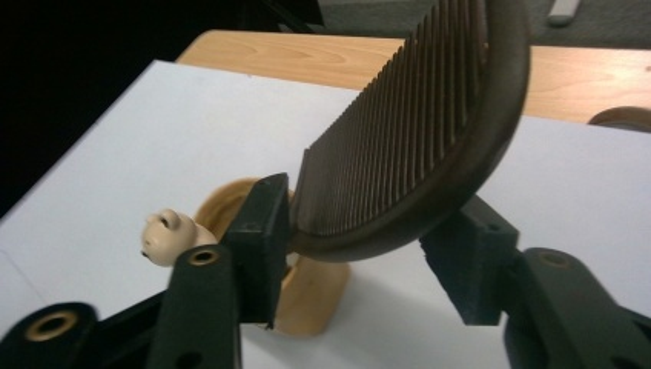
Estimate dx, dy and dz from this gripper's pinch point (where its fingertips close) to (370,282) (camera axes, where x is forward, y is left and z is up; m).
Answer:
(0.100, -0.020, -0.056)

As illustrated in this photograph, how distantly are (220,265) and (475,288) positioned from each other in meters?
0.055

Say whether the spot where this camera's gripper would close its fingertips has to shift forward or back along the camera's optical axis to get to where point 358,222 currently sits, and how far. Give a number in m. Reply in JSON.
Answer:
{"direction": "back", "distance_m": 0.044}

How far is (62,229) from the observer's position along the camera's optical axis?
0.348 metres

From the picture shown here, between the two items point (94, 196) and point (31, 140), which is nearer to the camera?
point (94, 196)

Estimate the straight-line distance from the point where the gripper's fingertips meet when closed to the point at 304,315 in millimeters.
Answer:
91

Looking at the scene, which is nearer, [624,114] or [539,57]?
[624,114]

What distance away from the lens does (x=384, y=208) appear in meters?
0.062

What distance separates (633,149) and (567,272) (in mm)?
200

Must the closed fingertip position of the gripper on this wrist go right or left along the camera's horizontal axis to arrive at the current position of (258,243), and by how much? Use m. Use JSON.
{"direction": "left", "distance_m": 0.023}

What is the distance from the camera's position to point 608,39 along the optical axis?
40.99 inches

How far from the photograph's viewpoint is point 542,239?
192 millimetres

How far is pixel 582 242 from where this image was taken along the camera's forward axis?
184mm

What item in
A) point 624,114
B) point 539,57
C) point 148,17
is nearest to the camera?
point 624,114

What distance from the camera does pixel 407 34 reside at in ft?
4.466

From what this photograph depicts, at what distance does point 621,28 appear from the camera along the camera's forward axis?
1047 millimetres

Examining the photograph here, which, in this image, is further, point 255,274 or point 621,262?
point 621,262

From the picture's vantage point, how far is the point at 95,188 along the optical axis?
1.205 feet

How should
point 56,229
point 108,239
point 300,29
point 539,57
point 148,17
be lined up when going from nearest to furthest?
point 539,57 < point 108,239 < point 56,229 < point 148,17 < point 300,29

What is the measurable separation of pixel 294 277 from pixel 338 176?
7.8cm

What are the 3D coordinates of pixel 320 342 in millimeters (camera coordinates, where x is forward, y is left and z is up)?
(203, 3, -96)

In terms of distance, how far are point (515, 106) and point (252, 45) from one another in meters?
0.464

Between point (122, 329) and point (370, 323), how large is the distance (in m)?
0.163

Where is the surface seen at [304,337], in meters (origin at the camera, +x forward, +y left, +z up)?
(0.207, 0.013, -0.096)

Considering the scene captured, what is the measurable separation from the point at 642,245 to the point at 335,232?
19.3cm

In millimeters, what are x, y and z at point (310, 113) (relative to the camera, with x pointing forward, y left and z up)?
(317, 13, 67)

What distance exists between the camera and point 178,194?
31.8cm
